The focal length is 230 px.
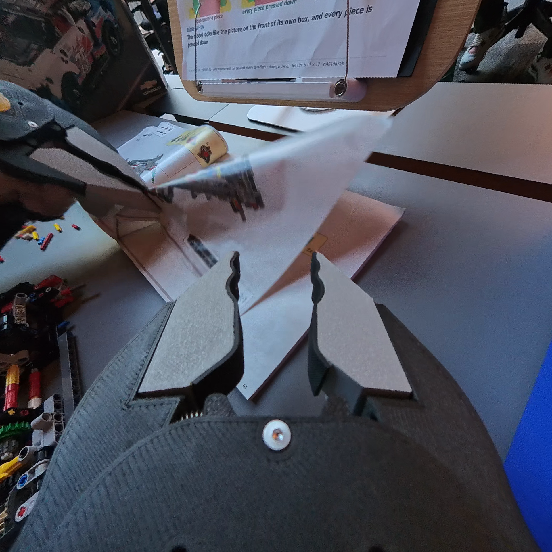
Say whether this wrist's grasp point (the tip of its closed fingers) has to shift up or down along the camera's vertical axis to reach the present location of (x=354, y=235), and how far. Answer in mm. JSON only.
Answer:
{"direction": "up", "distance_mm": 21}

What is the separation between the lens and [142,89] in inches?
22.11

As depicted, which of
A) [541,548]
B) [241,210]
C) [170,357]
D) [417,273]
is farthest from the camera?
[241,210]

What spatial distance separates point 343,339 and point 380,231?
14.9cm

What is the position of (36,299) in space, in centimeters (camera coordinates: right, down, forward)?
(-23.5, 2.3, 22.7)

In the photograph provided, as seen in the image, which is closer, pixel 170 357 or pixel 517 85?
pixel 170 357

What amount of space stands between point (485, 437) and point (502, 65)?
2.367 metres

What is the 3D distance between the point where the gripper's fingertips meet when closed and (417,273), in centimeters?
10.9

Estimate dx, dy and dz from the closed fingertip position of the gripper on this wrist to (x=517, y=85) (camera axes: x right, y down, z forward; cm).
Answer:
(26.9, -19.7, 10.5)

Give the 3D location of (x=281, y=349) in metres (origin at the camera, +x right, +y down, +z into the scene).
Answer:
(0.004, 0.053, 0.166)

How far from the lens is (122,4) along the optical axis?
457 millimetres

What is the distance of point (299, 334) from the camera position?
169 millimetres

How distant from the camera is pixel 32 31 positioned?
45.6cm

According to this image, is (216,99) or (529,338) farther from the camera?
(216,99)

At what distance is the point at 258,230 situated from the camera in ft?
0.729

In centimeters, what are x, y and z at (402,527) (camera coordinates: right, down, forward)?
(2.1, 4.2, 3.8)

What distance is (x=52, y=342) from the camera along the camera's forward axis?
0.706 feet

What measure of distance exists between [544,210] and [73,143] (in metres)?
0.401

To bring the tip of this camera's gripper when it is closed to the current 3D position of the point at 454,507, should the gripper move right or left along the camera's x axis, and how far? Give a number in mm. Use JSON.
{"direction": "right", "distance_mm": 32}

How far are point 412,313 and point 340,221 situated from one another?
0.101 meters

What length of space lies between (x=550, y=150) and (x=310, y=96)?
0.216 metres

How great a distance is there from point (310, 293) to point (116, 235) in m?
0.249

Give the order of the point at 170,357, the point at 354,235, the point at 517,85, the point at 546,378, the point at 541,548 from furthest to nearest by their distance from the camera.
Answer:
the point at 517,85 > the point at 354,235 > the point at 546,378 > the point at 541,548 > the point at 170,357

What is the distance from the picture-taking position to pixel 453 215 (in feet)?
0.630

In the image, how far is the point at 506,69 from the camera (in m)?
1.414

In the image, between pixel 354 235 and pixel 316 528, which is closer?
pixel 316 528

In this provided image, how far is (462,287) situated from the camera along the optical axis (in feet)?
0.527
